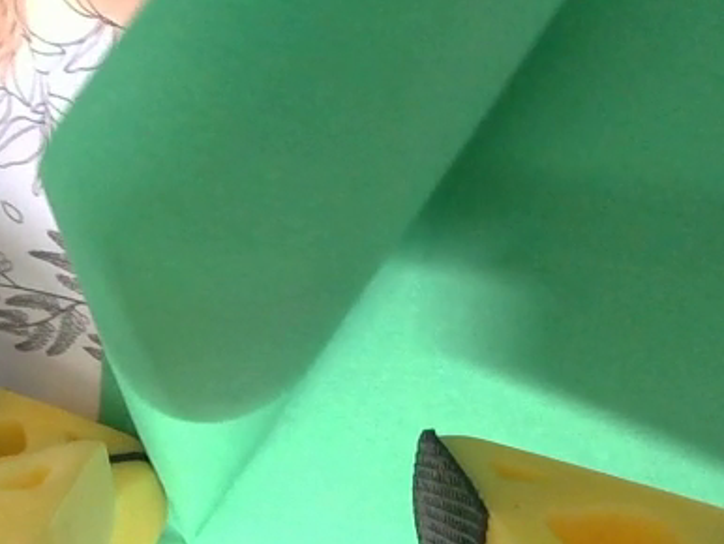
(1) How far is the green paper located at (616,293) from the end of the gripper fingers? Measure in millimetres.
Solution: I'd put it at 49 mm.
